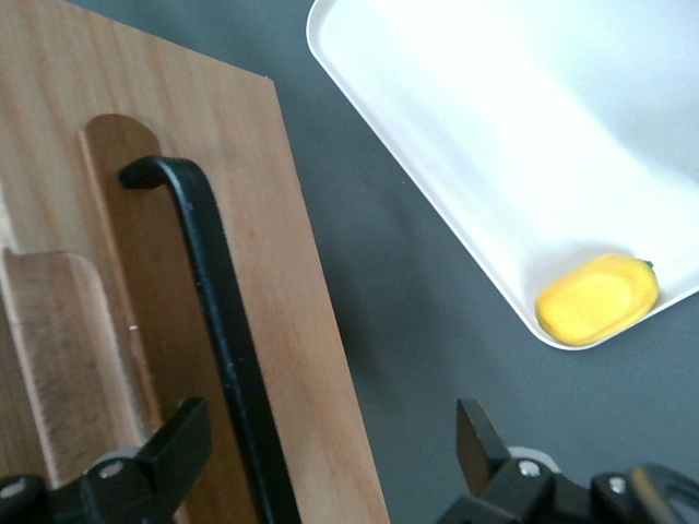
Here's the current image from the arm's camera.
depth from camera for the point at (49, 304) 13.9 cm.
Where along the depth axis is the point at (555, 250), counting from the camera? 33.4 cm.
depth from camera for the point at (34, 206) 14.2 cm.
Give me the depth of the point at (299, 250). 25.0 cm.
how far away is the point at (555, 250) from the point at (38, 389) 33.3 cm.
